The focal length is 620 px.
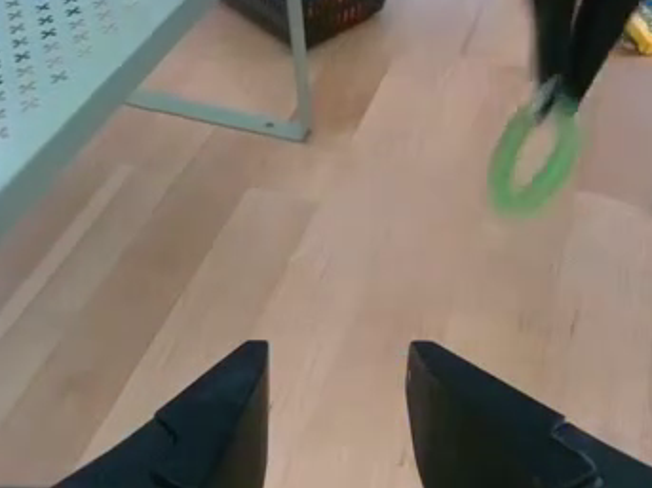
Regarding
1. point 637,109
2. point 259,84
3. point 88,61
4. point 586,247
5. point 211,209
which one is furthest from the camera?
point 259,84

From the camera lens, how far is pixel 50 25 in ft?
0.77

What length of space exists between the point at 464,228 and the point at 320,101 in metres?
0.15

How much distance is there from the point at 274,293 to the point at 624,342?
17.6 cm

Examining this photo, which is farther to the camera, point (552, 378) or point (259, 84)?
point (259, 84)

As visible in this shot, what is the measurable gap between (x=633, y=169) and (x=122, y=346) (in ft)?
1.03

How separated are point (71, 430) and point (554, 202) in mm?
292

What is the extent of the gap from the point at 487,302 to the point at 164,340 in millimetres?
170

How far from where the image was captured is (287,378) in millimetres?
301

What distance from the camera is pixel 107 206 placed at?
1.258ft

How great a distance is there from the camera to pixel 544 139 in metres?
0.40

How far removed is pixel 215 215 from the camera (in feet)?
1.23

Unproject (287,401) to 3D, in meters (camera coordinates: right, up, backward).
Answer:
(-0.019, -0.076, -0.293)

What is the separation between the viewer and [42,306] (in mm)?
334

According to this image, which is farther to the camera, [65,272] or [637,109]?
[637,109]

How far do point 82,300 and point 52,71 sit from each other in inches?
6.25

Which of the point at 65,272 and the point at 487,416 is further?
the point at 65,272

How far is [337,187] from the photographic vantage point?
38.6 cm

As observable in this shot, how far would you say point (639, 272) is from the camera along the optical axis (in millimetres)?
335

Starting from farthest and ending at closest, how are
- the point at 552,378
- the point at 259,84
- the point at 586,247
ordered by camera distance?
the point at 259,84, the point at 586,247, the point at 552,378

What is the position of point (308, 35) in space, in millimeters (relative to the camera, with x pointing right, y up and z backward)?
(-14, 160, -475)

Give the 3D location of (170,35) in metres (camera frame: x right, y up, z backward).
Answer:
(-0.060, 0.081, -0.235)

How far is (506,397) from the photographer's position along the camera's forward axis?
0.08m
